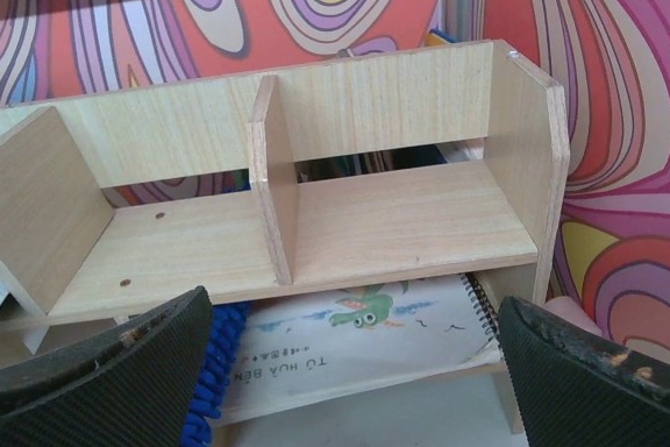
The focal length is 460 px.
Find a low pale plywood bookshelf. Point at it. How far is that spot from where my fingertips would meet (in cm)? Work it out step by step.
Where the fingertips would meet: pixel (354, 302), depth ≈ 14.9 cm
Low pale plywood bookshelf: pixel (77, 260), depth ≈ 38.1 cm
Forward = object depth - fingertip depth = 38.1 - 14.9 = 23.2 cm
Right of the fingertips ≈ -23.4 cm
Down from the fingertips ≈ -0.7 cm
Distance = sqrt(forward^2 + right^2 + down^2) = sqrt(23.2^2 + (-23.4)^2 + (-0.7)^2) = 33.0 cm
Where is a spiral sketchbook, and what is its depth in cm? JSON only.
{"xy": [339, 342], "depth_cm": 43.1}
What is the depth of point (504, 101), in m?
0.363
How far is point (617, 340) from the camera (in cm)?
48.9
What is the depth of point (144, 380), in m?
0.103
